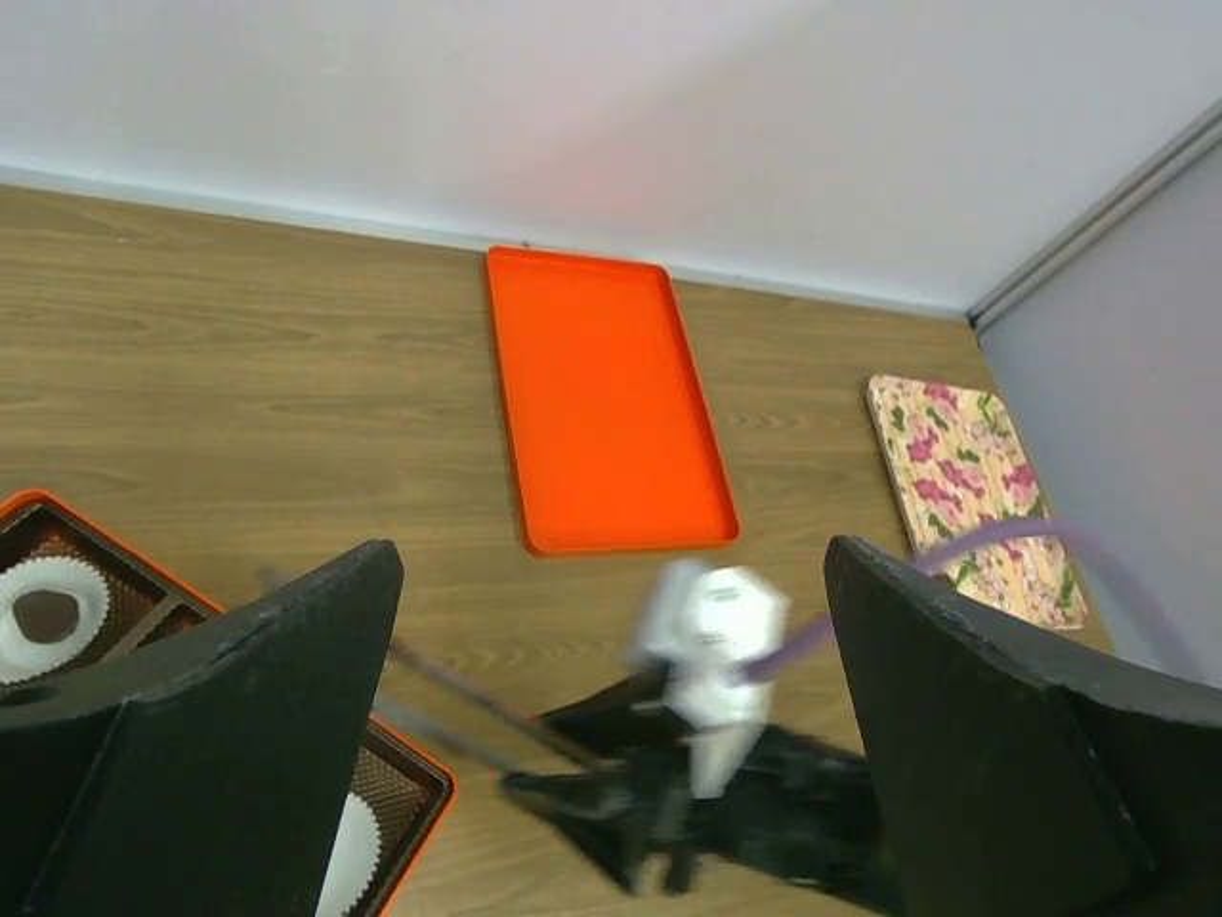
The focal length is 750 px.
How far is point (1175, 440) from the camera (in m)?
0.820
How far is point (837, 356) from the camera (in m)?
0.867
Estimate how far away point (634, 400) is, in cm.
71.8
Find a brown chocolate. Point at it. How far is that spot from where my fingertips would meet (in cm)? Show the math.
Where the fingertips would meet: pixel (608, 553), depth ≈ 14.9 cm
Brown chocolate: pixel (44, 612), depth ≈ 44.3 cm
Ahead = object depth - fingertip depth = 44.3 - 14.9 = 29.4 cm
Right of the fingertips ≈ -34.2 cm
Down from the fingertips ≈ 7.1 cm
Straight-line distance = sqrt(ahead^2 + right^2 + down^2) = sqrt(29.4^2 + (-34.2)^2 + 7.1^2) = 45.7 cm
